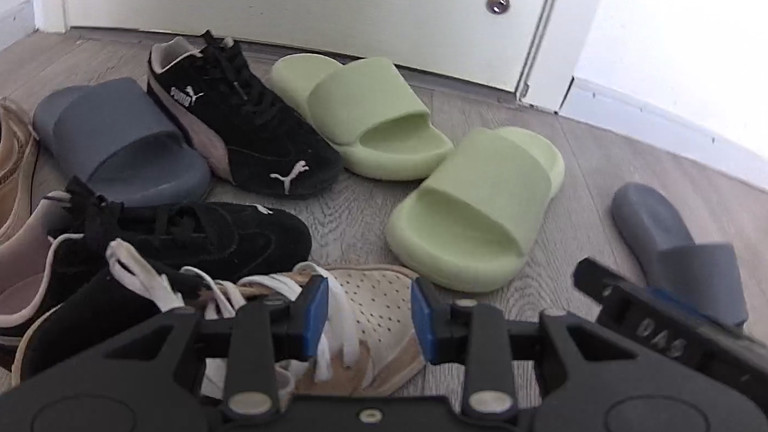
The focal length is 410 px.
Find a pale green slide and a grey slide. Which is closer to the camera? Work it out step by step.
Pale green slide: pixel (467, 229), depth ≈ 31.1 cm
Grey slide: pixel (699, 274), depth ≈ 27.0 cm
Compare the depths: 27.0 < 31.1
Closer: grey slide
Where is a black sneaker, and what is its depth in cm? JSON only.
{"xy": [253, 140], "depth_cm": 33.1}
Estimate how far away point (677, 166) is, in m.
0.541
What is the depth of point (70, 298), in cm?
14.8
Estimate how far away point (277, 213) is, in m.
0.289
